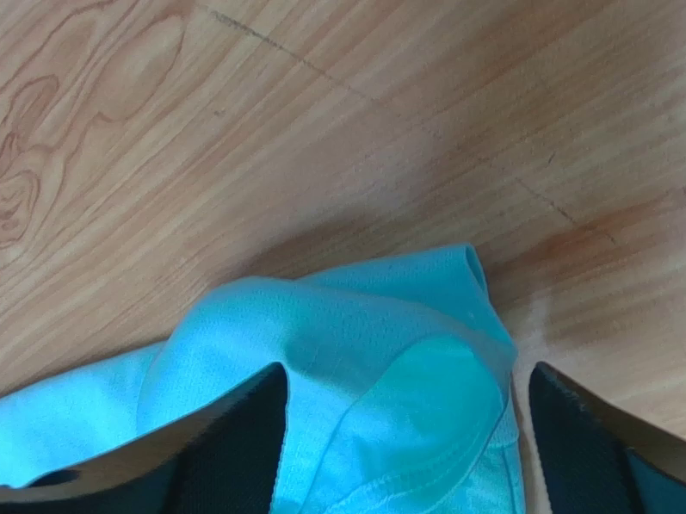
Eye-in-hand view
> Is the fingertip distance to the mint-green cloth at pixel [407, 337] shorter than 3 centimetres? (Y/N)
Y.
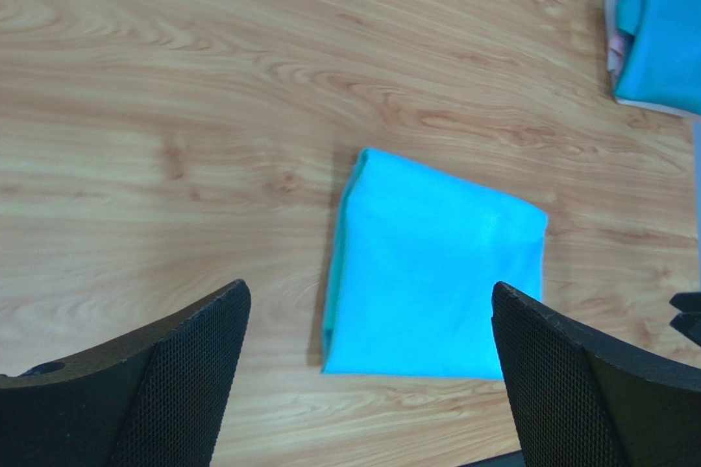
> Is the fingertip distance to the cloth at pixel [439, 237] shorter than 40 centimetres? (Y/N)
Y.
